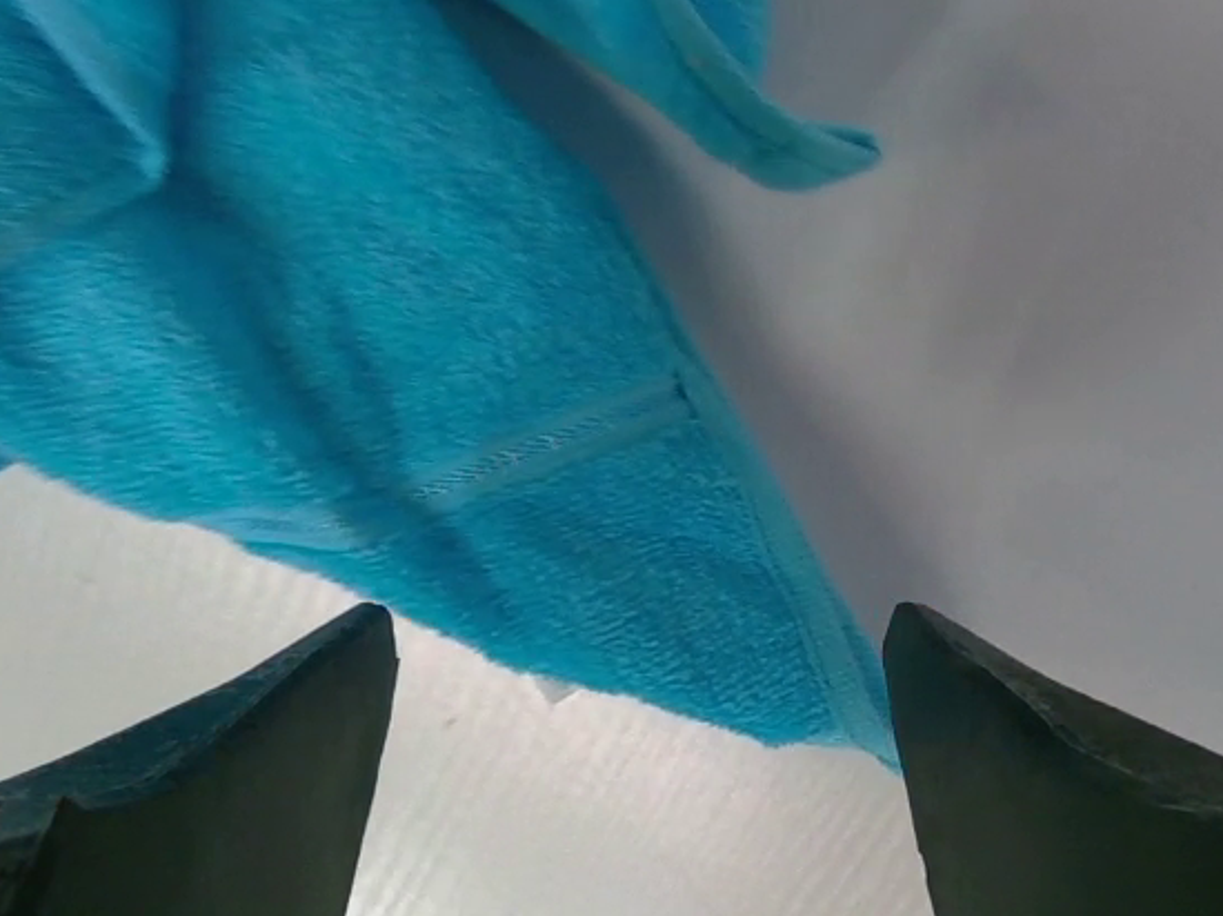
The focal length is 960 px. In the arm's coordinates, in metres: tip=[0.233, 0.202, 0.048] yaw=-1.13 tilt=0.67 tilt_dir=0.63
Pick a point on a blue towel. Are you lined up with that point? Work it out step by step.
Blue towel: at (154, 239)
Going straight down, the gripper lands at: (656, 584)
Gap right in the image: about -0.074 m
Gap up in the image: about 0.058 m
Image right, in the arm's axes = (cos(yaw), sin(yaw)) = (cos(-1.13), sin(-1.13)) = (0.427, -0.904)
Image up, in the arm's axes = (-sin(yaw), cos(yaw)) = (0.904, 0.427)
Move = gap right * image right + gap up * image up = -0.074 * (0.427, -0.904) + 0.058 * (0.904, 0.427) = (0.021, 0.092) m
Goal = tip + move = (0.233, 0.202) + (0.021, 0.092) = (0.254, 0.294) m
Length of the move = sqrt(0.021^2 + 0.092^2) = 0.094 m
Lined up (within 0.02 m)? 0.094 >= 0.02, so no
